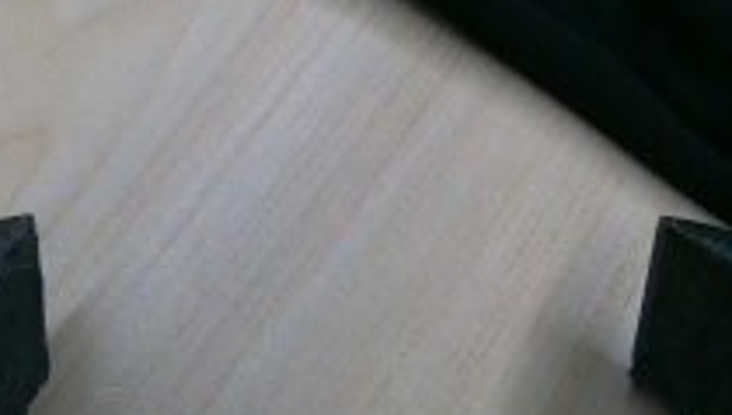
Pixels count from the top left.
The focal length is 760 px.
### Need depth of the surface at column 228, row 350 from the camera. Answer in inches.
Approximately 4.1 inches

### Give the depth of the surface at column 681, row 43 relative to the camera. Answer in inches.
Approximately 5.2 inches

### The surface at column 336, row 270 — depth? Answer in inches.
Approximately 4.4 inches

### The surface at column 189, row 395 is how far from the camera? Answer in inches.
Approximately 4.0 inches

